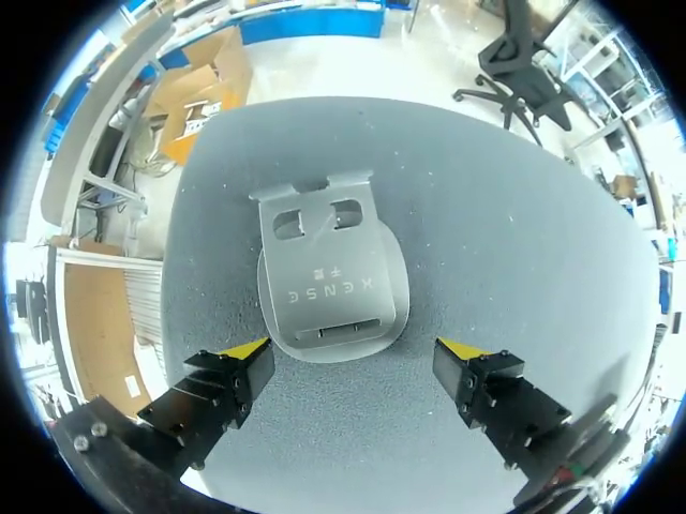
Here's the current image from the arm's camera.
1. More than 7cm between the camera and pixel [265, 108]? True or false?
True
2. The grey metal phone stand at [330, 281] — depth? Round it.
About 11cm.
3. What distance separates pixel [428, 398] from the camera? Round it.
Pixel [428, 398] sits about 12cm away.
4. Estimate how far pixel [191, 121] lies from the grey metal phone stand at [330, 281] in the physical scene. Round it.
Around 115cm.
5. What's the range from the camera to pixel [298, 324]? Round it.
Its depth is about 10cm.
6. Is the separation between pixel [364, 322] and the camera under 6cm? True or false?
False
